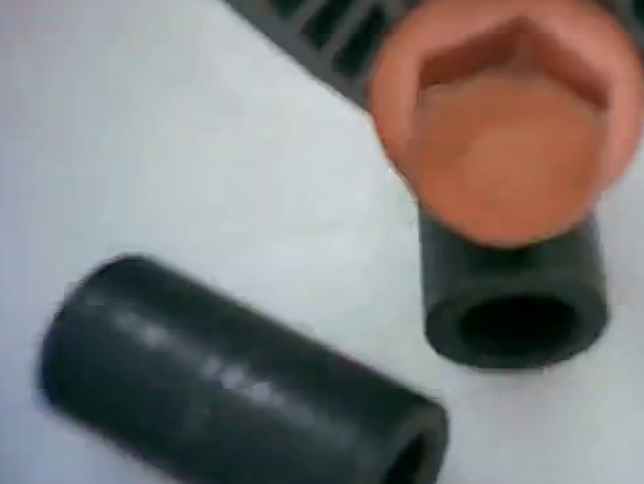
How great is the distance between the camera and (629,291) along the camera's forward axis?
6.25 inches

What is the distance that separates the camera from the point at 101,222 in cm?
16.1

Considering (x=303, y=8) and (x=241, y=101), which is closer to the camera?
(x=303, y=8)

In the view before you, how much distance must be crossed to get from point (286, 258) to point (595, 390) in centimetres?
10.3

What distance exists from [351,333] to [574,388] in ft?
0.23

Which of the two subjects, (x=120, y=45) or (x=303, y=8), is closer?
(x=303, y=8)

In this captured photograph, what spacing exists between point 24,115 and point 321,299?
0.288 ft

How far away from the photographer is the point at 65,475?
0.682ft

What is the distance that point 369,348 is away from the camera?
0.17 m

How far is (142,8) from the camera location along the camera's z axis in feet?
0.44

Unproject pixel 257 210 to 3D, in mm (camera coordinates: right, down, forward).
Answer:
(-17, -8, 156)

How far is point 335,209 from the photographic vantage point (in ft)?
0.50

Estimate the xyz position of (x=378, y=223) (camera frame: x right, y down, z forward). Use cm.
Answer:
(1.5, -0.5, 15.5)

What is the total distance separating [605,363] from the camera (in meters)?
0.17

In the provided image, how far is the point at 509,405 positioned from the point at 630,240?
63mm

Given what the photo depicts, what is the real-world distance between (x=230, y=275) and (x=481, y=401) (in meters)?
0.09

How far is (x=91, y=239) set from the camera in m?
0.16

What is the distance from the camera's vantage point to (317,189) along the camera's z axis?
15.2cm

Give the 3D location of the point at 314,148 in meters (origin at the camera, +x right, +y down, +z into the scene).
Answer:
(-0.002, -0.023, 0.146)

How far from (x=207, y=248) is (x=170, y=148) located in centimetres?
2.9

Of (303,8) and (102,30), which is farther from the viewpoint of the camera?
(102,30)
